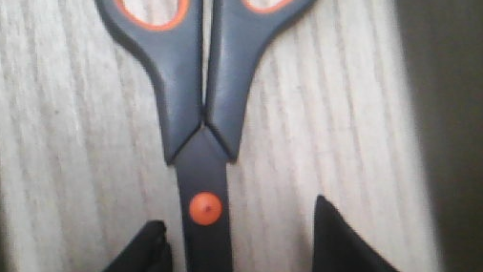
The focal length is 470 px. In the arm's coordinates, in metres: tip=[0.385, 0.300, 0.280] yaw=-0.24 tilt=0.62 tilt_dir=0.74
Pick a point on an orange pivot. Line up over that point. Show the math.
Orange pivot: at (206, 206)
Going straight down, the gripper lands at: (214, 243)
Gap right in the picture ≈ -0.004 m
Gap up in the picture ≈ 0.011 m
Picture right, in the arm's axes = (cos(yaw), sin(yaw)) = (cos(-0.24), sin(-0.24)) = (0.971, -0.238)
Picture up, in the arm's axes = (-sin(yaw), cos(yaw)) = (0.238, 0.971)
Move = gap right × picture right + gap up × picture up = -0.004 × (0.971, -0.238) + 0.011 × (0.238, 0.971) = (-0.001, 0.012) m
New position = tip + move = (0.385, 0.300) + (-0.001, 0.012) = (0.384, 0.312) m
Distance to move = √((-0.001)² + 0.012²) = 0.012 m
Lined up before moving (within 0.02 m)? 0.012 < 0.02, so yes
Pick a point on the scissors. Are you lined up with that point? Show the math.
Scissors: at (199, 128)
Going straight down, the gripper lands at: (214, 243)
Gap right in the picture ≈ -0.004 m
Gap up in the picture ≈ 0.035 m
Picture right, in the arm's axes = (cos(yaw), sin(yaw)) = (cos(-0.24), sin(-0.24)) = (0.971, -0.238)
Picture up, in the arm's axes = (-sin(yaw), cos(yaw)) = (0.238, 0.971)
Move = gap right × picture right + gap up × picture up = -0.004 × (0.971, -0.238) + 0.035 × (0.238, 0.971) = (0.004, 0.035) m
New position = tip + move = (0.385, 0.300) + (0.004, 0.035) = (0.389, 0.335) m
Distance to move = √(0.004² + 0.035²) = 0.035 m
Lined up (within 0.02 m)? 0.035 ≥ 0.02, so no
